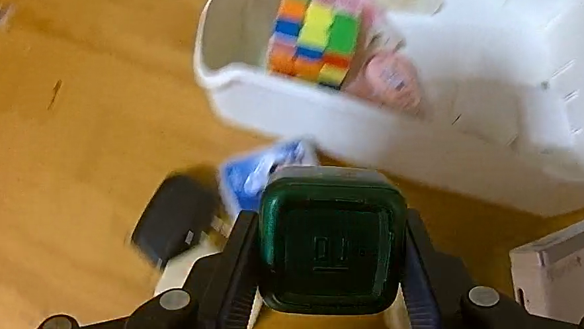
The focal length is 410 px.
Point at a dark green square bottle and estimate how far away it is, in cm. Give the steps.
Pixel: (331, 245)
Endpoints: (257, 237), (403, 247)
Size in pixels = sqrt((403 - 257)^2 + (247 - 237)^2) = 146 px
Physical size ≈ 3.6 cm
Distance from the camera = focal length * physical size / size in pixels = 410 * 3.6 / 146 = 10.1 cm
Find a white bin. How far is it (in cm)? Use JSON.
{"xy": [576, 45], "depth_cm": 33.7}
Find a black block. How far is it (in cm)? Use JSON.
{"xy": [172, 224], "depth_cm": 21.8}
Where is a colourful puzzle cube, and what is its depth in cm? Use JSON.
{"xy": [315, 35], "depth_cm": 25.7}
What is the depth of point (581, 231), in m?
0.118
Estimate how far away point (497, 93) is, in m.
0.343
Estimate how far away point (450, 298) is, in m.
0.075
